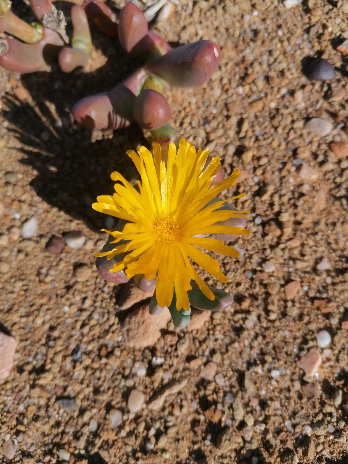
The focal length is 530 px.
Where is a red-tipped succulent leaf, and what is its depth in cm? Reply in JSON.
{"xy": [187, 64], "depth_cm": 13.7}
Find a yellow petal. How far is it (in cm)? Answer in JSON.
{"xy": [204, 261], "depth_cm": 11.9}
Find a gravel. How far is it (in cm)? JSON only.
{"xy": [319, 126], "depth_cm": 16.6}
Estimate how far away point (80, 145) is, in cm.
16.3
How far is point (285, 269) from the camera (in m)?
0.157
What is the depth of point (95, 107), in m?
0.141
